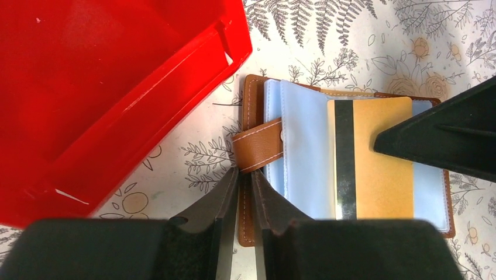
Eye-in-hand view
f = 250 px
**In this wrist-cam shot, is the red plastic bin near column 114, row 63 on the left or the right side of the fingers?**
Left

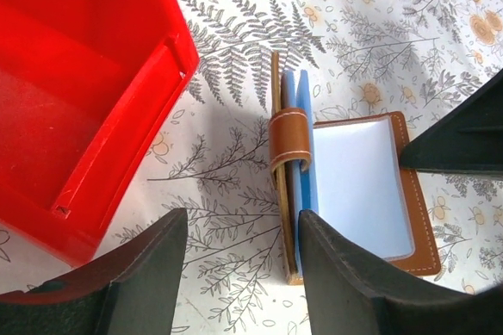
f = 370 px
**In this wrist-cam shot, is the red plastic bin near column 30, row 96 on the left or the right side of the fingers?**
Left

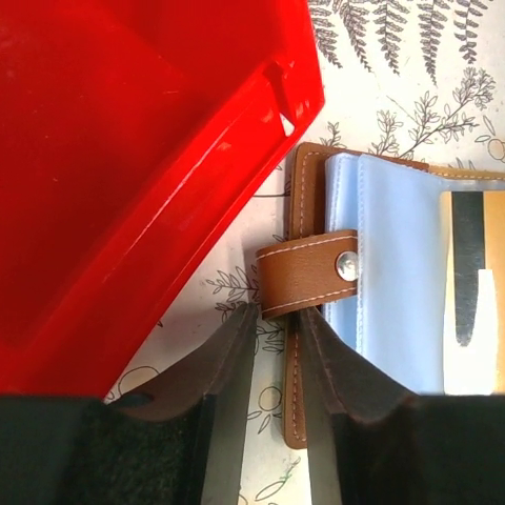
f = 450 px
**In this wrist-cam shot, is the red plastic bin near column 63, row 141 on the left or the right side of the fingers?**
Left

